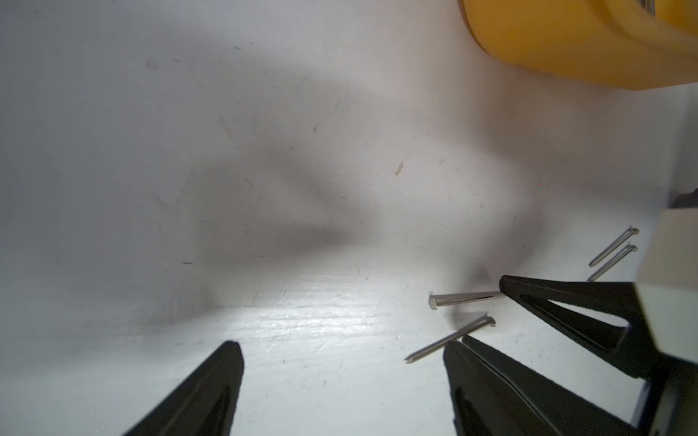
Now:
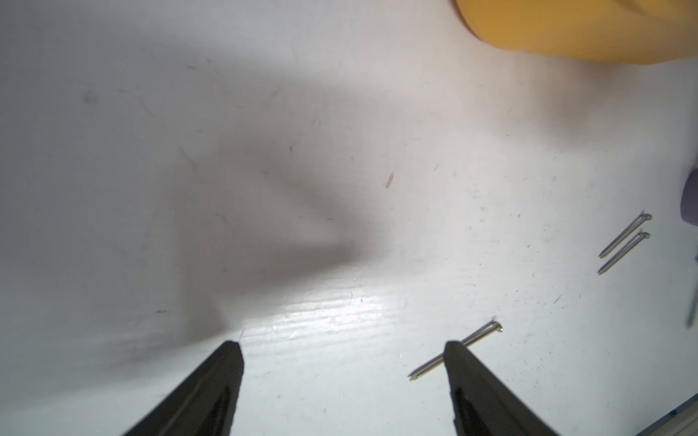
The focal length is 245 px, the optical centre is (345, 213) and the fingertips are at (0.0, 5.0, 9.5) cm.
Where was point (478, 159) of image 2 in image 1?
[479, 159]
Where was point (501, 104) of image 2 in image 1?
[502, 111]
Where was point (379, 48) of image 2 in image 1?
[396, 49]
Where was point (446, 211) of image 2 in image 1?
[448, 203]
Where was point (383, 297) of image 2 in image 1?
[385, 278]
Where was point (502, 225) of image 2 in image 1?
[498, 224]
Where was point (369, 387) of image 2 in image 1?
[367, 365]
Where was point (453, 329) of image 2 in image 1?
[449, 318]
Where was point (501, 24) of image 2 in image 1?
[505, 38]
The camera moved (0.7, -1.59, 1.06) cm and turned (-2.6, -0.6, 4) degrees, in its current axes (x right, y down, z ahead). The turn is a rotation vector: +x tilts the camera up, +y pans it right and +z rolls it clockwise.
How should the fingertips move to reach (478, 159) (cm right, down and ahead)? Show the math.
Match in image 1: (479, 159)
Lens distortion: small
Without the rotation = (479, 159) rotated by (2.6, 0.6, -4) degrees = (479, 137)
Parallax in y = 137 − 159 = -22 px
Pixels from centre = 137 − 213 = -76 px
Depth = (focal length × move down − pixels from centre × move ahead) / parallax = (245 × (-1.59) − (-76) × 1.06) / (-22) = (-389.55 − (-80.56)) / (-22) = -308.99 / (-22) = 14.0 cm
Right of the camera ≈ 7.6 cm
Down from the camera ≈ -2.9 cm
Offset = (right, down, depth) − fingertips = (7.6, -2.9, 14.0) − (0.0, 5.0, 9.5) = (7.6, -7.9, 4.5) cm
If I closed now, would that point be between the fingertips? no
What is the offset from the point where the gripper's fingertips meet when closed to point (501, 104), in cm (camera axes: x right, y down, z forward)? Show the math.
Match in image 1: (502, 111)
Lens distortion: small
Without the rotation = (502, 111) rotated by (2.6, 0.6, -4) degrees = (501, 86)
Parallax in y = 86 − 104 = -18 px
Pixels from centre = 86 − 213 = -127 px
Depth = (focal length × move down − pixels from centre × move ahead) / parallax = (245 × (-1.59) − (-127) × 1.06) / (-18) = (-389.55 − (-134.62)) / (-18) = -254.93 / (-18) = 14.2 cm
Right of the camera ≈ 9.0 cm
Down from the camera ≈ -6.0 cm
Offset = (right, down, depth) − fingertips = (9.0, -6.0, 14.2) − (0.0, 5.0, 9.5) = (9.0, -11.0, 4.7) cm
If I closed now, would that point be between the fingertips? no
